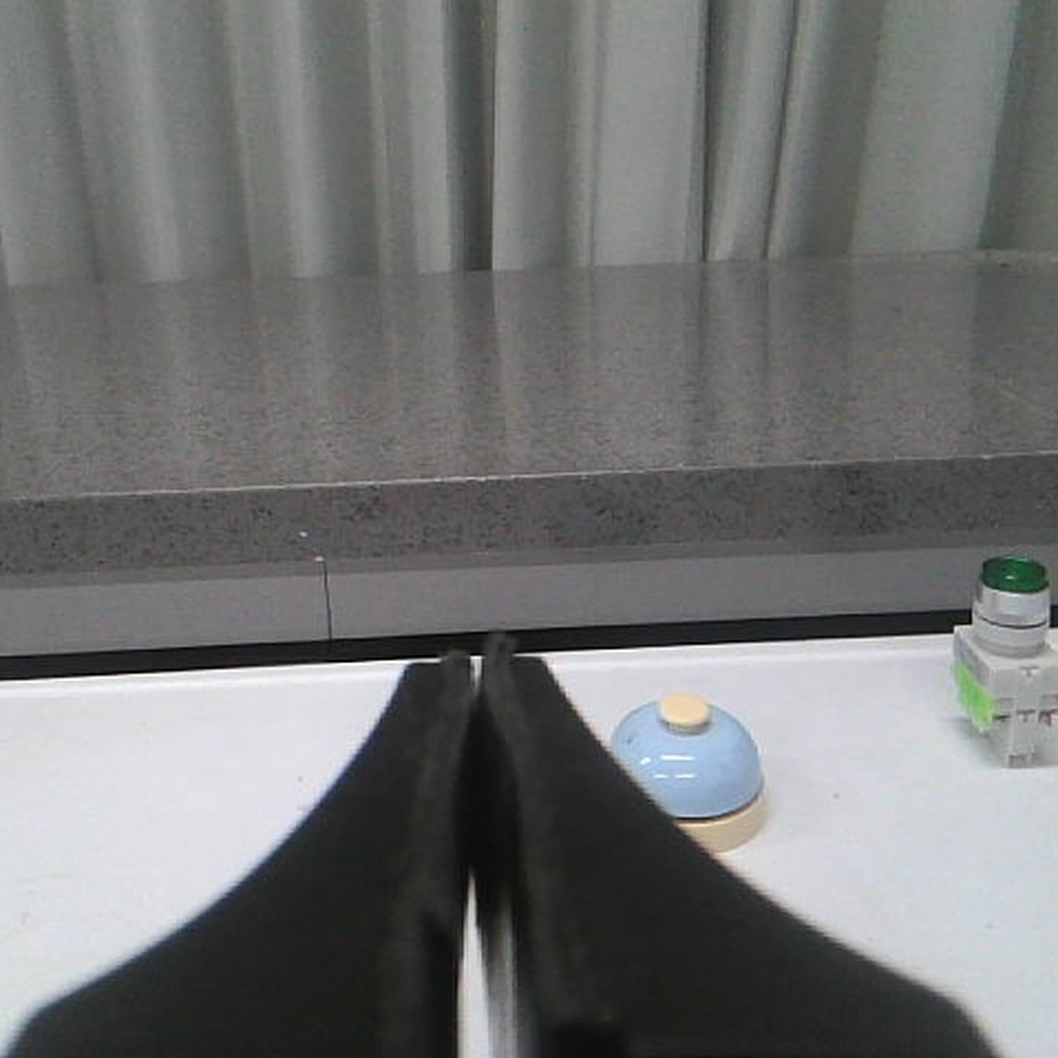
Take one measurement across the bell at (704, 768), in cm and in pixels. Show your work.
Physical size ≈ 5.6 cm
Endpoints: (641, 705), (748, 812)
Size in pixels = √((748 − 641)² + (812 − 705)²) = 151 px
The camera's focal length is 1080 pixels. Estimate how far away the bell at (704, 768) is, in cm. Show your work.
Distance from the camera = focal length × physical size / size in pixels = 1080 × 5.6 / 151 = 40.1 cm
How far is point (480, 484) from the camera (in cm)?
51.4
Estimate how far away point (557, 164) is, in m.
1.097
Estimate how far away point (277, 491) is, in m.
0.512
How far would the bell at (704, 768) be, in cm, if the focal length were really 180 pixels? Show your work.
Distance from the camera = focal length × physical size / size in pixels = 180 × 5.6 / 151 = 6.7 cm
